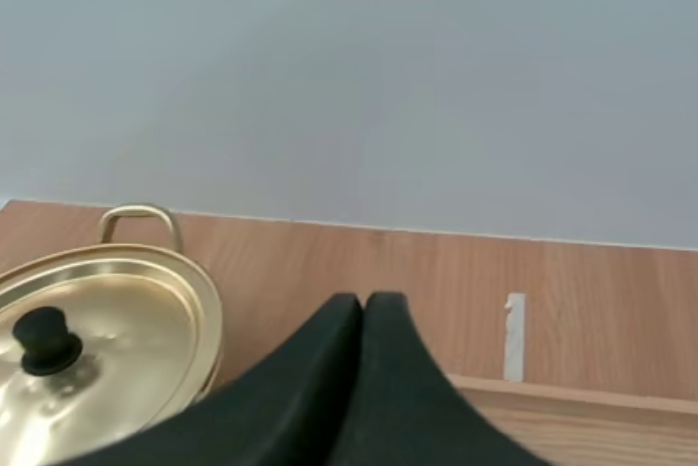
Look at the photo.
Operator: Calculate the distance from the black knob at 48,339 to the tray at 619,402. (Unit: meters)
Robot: 0.297
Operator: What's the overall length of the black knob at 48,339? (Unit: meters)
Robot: 0.033
